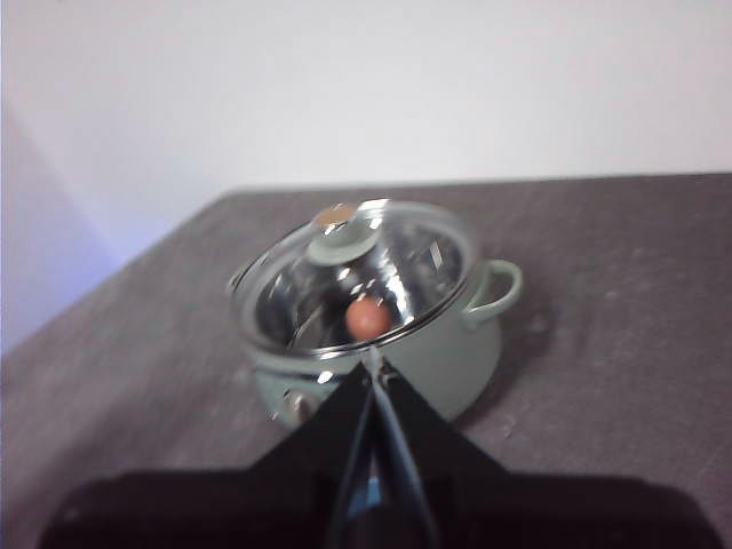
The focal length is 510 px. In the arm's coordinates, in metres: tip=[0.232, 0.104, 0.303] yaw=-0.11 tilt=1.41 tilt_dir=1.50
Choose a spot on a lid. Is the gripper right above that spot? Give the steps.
Lid: at (355, 275)
Where the gripper would land: below the image
Offset right in the image ≈ -0.063 m
Offset up in the image ≈ 0.380 m
Image right, in the arm's axes = (cos(yaw), sin(yaw)) = (cos(-0.11), sin(-0.11)) = (0.994, -0.110)
Image up, in the arm's axes = (-sin(yaw), cos(yaw)) = (0.110, 0.994)
Move = offset right · image right + offset up · image up = -0.063 · (0.994, -0.110) + 0.380 · (0.110, 0.994) = (-0.021, 0.385) m
New position = tip + move = (0.232, 0.104) + (-0.021, 0.385) = (0.211, 0.489) m
Distance to move = √((-0.021)² + 0.385²) = 0.386 m
Lined up (within 0.02 m)? 0.386 ≥ 0.02, so no
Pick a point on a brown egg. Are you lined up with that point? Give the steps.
Brown egg: at (367, 318)
Where the gripper would land: below the image
Offset right in the image ≈ -0.049 m
Offset up in the image ≈ 0.304 m
Image right, in the arm's axes = (cos(yaw), sin(yaw)) = (cos(-0.11), sin(-0.11)) = (0.994, -0.110)
Image up, in the arm's axes = (-sin(yaw), cos(yaw)) = (0.110, 0.994)
Move = offset right · image right + offset up · image up = -0.049 · (0.994, -0.110) + 0.304 · (0.110, 0.994) = (-0.015, 0.308) m
New position = tip + move = (0.232, 0.104) + (-0.015, 0.308) = (0.217, 0.412) m
Distance to move = √((-0.015)² + 0.308²) = 0.308 m
Lined up (within 0.02 m)? 0.308 ≥ 0.02, so no
